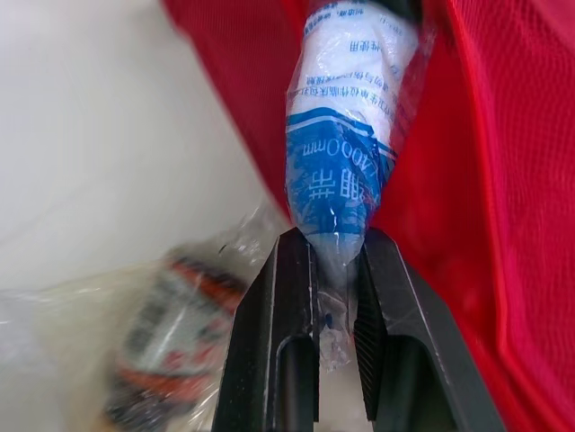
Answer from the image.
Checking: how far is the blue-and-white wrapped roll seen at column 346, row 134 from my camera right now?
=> 8 cm
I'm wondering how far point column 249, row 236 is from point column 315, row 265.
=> 4 cm
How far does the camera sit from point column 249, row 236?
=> 11 cm
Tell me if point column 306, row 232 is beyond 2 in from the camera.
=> yes
